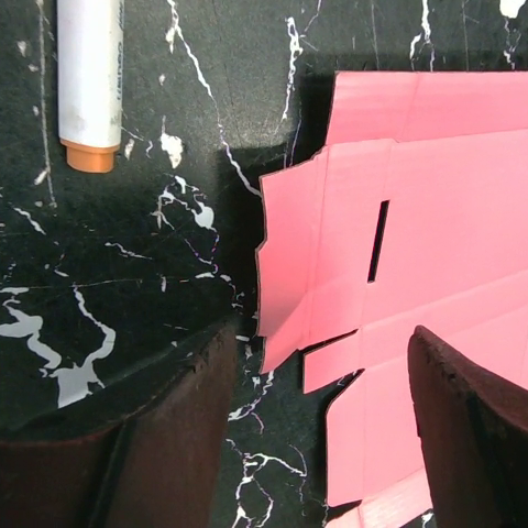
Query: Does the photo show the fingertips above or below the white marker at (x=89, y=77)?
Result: Below
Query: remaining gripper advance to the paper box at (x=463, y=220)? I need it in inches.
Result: 2.3 inches
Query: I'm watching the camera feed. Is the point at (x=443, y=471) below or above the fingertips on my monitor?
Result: Below
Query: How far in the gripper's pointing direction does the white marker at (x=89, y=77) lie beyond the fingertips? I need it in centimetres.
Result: 1.4 centimetres
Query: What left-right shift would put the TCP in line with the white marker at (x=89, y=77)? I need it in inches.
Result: Left by 1.9 inches
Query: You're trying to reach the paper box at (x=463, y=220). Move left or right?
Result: Right
